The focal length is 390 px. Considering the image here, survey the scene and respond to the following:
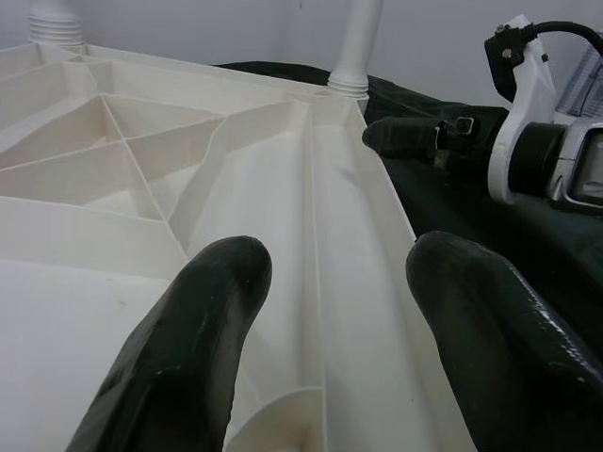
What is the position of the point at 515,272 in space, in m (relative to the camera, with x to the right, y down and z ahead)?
(0.040, 0.009, 0.073)

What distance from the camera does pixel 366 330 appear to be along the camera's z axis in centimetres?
17.5

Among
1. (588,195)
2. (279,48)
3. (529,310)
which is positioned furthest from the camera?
(279,48)

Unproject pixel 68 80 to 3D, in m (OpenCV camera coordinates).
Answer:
(-0.220, -0.134, 0.353)

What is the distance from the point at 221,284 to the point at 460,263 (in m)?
0.05

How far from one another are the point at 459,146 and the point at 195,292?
0.768ft

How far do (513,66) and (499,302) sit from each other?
0.747ft

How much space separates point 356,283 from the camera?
0.20m

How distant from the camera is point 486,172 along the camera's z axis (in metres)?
0.25

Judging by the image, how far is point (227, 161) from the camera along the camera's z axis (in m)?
0.31

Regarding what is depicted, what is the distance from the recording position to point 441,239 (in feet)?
0.30

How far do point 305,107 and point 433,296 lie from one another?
0.32 metres

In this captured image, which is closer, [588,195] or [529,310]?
[529,310]

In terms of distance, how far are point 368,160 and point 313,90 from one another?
167 millimetres

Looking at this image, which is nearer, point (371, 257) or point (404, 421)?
point (404, 421)

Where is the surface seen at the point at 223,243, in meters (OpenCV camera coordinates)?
(-0.020, 0.005, 0.093)

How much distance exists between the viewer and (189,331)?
0.197 ft

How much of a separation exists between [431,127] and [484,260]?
210 mm

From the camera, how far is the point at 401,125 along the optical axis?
10.83 inches

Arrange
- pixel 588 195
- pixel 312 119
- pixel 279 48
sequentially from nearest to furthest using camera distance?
pixel 588 195 < pixel 312 119 < pixel 279 48

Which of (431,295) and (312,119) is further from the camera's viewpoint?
(312,119)

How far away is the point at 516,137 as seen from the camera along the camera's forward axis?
9.17 inches

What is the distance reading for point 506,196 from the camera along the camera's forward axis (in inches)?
9.70
